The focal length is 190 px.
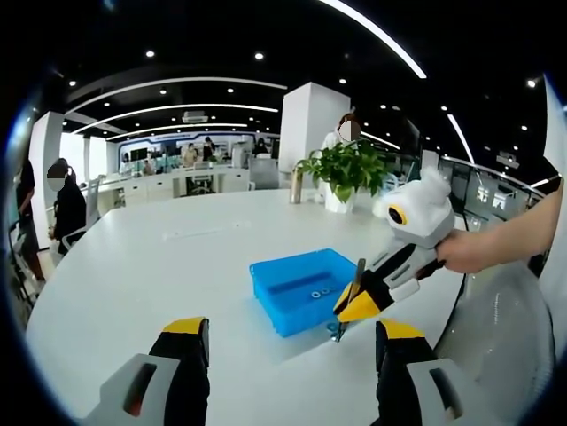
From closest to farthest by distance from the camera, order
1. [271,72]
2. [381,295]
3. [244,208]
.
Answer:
[381,295], [244,208], [271,72]

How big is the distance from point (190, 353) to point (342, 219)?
0.717m

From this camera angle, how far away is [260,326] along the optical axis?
241 millimetres

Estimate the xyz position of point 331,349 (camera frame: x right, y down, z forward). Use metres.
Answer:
(0.050, 0.159, 0.210)

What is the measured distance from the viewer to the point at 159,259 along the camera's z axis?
1.167ft

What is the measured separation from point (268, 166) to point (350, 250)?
2.508 m

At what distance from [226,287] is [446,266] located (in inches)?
14.00

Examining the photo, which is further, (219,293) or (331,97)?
(331,97)

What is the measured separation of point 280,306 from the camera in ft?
0.904

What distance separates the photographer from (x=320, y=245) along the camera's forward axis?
502mm

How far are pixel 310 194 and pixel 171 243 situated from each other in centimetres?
88.0

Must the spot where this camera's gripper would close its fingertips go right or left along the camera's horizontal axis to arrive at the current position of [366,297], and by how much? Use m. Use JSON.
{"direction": "right", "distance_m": 0.075}

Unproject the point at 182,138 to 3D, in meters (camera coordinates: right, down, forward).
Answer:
(-3.194, -2.636, 4.159)

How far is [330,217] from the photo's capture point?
2.418 feet

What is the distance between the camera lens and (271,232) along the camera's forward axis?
563 millimetres

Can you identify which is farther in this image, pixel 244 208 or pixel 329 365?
pixel 244 208

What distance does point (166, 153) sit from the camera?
13.300ft

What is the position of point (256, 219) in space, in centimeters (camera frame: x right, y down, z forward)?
(-13.6, -3.8, 65.8)

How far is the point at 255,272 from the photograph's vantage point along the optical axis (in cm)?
27.9

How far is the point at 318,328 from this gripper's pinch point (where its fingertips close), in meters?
0.157

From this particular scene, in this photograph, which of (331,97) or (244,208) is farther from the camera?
(331,97)

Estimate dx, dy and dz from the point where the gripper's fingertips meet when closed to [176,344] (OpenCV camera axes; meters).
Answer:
(-0.059, -0.005, -0.053)

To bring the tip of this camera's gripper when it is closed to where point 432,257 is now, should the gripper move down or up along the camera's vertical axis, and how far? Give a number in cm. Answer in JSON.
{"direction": "up", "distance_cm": 3.0}

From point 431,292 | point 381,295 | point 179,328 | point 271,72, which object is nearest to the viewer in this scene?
point 179,328

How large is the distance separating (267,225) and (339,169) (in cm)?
36.4

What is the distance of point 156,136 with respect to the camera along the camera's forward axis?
3837mm

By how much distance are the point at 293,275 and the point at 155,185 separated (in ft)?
8.230
